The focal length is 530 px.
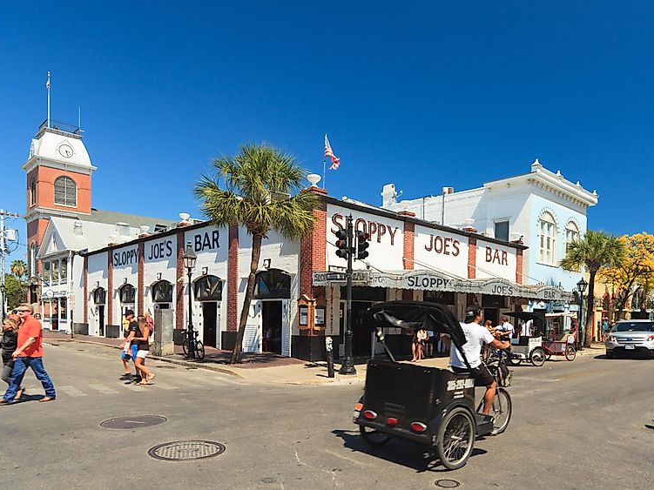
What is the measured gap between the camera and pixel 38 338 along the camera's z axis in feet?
33.2

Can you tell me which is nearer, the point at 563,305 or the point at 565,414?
the point at 565,414

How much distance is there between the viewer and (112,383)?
43.4 ft

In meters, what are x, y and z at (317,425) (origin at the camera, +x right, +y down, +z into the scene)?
(-0.15, 2.83, 8.27)

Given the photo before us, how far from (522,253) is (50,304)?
115 feet

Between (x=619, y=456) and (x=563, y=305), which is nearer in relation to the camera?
(x=619, y=456)

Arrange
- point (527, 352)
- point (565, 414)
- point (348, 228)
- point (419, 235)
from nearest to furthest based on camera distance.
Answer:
point (565, 414), point (348, 228), point (527, 352), point (419, 235)

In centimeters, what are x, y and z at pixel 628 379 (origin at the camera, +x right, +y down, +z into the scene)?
(873, 391, 1518)

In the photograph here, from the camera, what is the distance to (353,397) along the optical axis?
1128cm

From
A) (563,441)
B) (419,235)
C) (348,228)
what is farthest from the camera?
(419,235)

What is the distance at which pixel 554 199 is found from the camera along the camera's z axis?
33161 mm

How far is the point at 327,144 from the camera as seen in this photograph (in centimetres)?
2266

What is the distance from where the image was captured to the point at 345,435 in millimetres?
7556

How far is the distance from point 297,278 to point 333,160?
6.03m

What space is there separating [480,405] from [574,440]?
5.61 ft

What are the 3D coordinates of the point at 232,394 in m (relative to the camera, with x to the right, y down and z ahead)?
(-2.06, 3.28, 11.56)

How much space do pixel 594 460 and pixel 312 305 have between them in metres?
12.0

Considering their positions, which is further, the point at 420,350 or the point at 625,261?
the point at 625,261

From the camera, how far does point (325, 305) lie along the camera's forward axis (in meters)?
18.6

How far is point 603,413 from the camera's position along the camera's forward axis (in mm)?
9917

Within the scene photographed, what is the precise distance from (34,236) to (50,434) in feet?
164

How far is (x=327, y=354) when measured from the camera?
14.9 meters

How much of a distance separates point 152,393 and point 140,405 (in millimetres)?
1548
